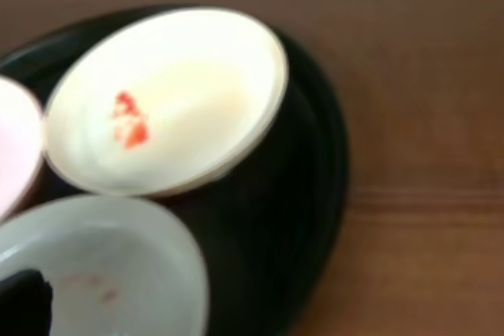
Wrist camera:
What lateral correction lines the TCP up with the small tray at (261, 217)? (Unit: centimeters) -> left by 1.2
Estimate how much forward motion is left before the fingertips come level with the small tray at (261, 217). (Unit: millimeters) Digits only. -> 172
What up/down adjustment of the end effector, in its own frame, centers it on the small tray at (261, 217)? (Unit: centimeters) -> down by 10.7
